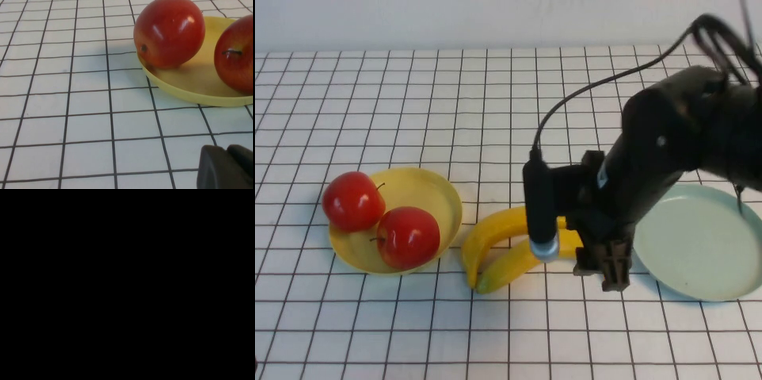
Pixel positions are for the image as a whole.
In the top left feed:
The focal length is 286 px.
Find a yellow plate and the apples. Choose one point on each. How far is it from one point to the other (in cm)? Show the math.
Yellow plate: pixel (190, 81), depth ≈ 33.9 cm
Apples: pixel (169, 30), depth ≈ 30.7 cm
Gap in the image plane ≈ 6.0 cm
Depth gap = 33.9 − 30.7 = 3.2 cm
Distance = √(gap in the image plane² + depth gap²) = √(6.0² + 3.2²) = 6.8 cm
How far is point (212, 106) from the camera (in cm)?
30.9
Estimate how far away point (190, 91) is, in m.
0.32
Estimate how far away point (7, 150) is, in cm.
27.7
